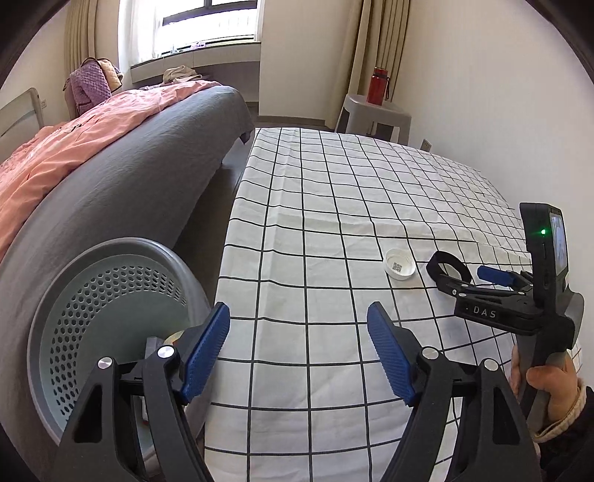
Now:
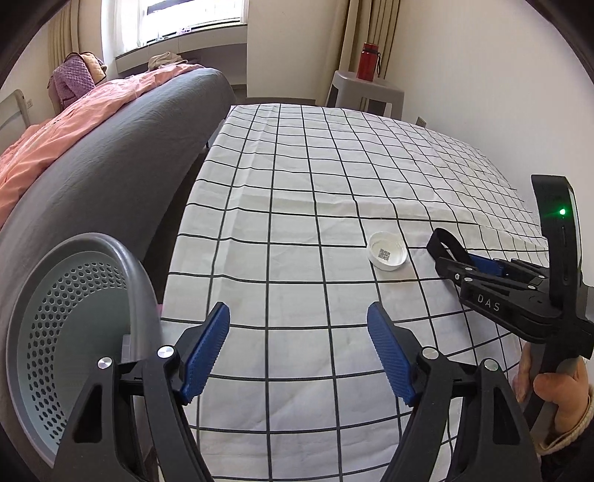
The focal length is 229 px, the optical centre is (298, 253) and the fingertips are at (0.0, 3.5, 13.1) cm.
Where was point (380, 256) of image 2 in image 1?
[394, 268]
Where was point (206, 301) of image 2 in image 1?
[256, 301]
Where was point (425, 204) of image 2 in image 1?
[430, 225]
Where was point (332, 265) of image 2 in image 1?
[356, 275]
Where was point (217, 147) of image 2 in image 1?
[251, 169]
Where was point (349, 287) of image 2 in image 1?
[370, 292]
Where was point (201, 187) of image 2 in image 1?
[241, 204]
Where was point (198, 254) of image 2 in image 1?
[246, 262]
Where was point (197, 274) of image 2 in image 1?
[246, 279]
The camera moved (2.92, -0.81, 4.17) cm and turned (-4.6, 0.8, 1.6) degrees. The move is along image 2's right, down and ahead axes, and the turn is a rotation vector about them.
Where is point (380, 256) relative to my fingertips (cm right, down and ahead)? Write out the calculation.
In image 1: (394, 268)
Lens distortion: too large to triangulate
Estimated depth ≈ 20.7 cm
Right of the camera ≈ 7.8 cm
Down from the camera ≈ 0.3 cm
From the fingertips = (right, down, depth) − fingertips = (7.8, 0.3, 20.7) − (0.0, 3.5, 13.1) = (7.8, -3.2, 7.6) cm
Is that point where the fingertips would close? no
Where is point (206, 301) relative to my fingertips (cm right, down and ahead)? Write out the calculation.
In image 1: (256, 301)
Lens distortion: too large to triangulate
Estimated depth ≈ 16.1 cm
Right of the camera ≈ -6.9 cm
Down from the camera ≈ 3.6 cm
From the fingertips = (right, down, depth) − fingertips = (-6.9, 3.6, 16.1) − (0.0, 3.5, 13.1) = (-6.9, 0.1, 3.0) cm
Is that point where the fingertips would close? no
